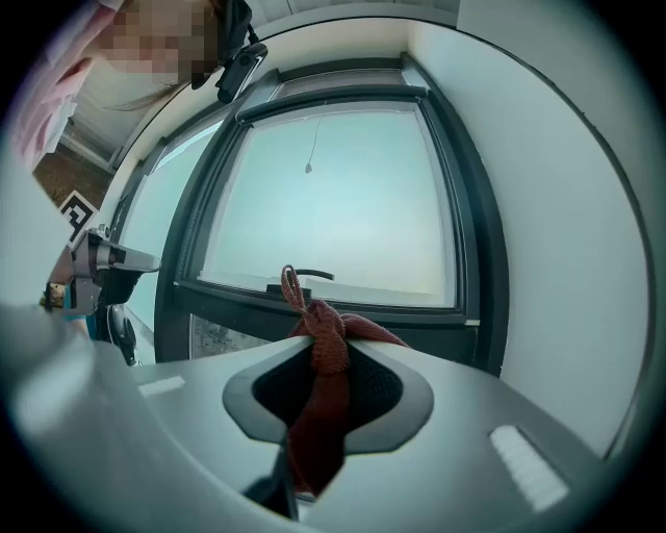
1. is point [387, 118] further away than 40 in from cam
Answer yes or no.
no
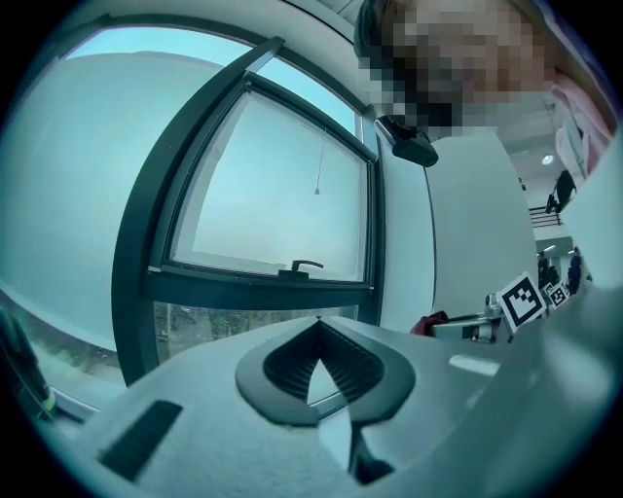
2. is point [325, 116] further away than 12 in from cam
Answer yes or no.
yes
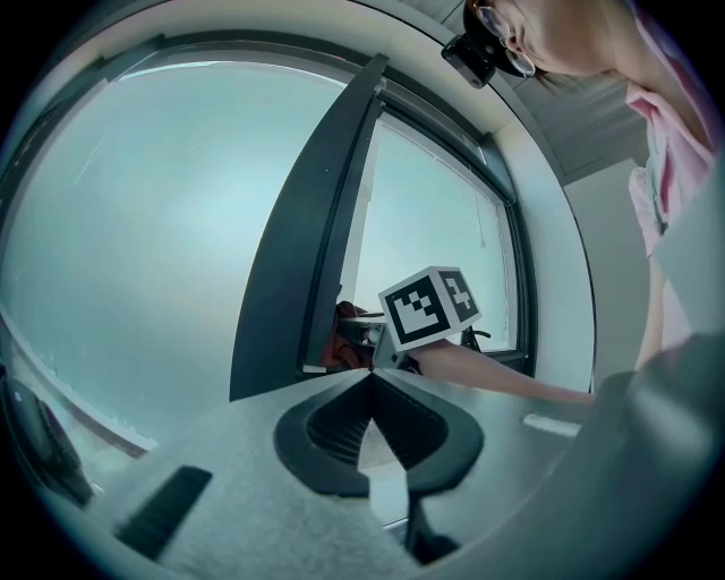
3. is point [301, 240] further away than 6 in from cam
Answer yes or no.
yes
